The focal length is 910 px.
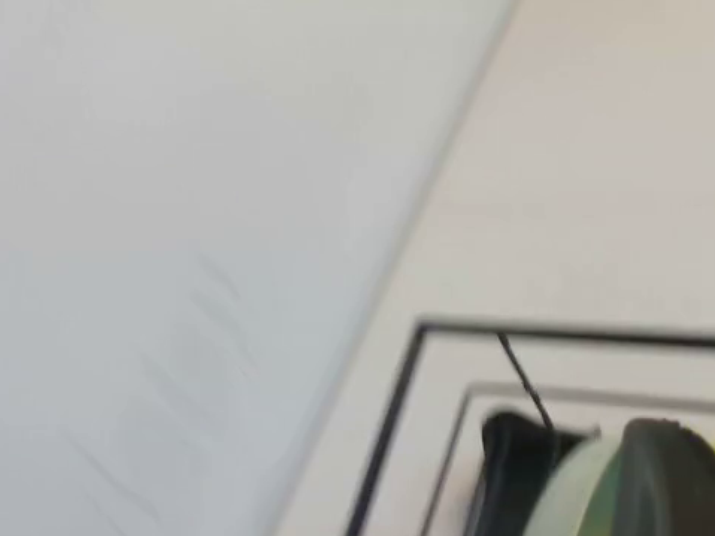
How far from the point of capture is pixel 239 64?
61.3 centimetres

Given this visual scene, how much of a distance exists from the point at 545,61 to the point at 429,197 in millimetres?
152

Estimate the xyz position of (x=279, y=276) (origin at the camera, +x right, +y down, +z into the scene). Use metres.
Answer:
(-0.055, 0.006, 0.648)

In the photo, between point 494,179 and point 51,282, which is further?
point 494,179

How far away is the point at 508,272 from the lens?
0.664 m

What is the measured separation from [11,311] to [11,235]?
42mm

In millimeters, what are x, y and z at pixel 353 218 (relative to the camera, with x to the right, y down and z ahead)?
(-3, -38, 695)

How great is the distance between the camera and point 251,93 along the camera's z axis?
2.039ft

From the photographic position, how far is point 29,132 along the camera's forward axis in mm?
517

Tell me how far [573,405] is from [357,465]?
0.171 metres

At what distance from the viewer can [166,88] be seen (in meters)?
0.576

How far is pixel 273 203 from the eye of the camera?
2.100ft

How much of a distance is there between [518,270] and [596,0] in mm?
270

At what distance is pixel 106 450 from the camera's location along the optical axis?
1.848 feet

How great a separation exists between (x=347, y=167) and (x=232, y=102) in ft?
0.371

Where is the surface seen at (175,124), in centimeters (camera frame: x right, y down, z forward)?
(-11.4, -9.0, 58.1)

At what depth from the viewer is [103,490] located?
0.564 m

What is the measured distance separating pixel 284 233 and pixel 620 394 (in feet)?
0.842

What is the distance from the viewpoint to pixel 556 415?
0.567 metres
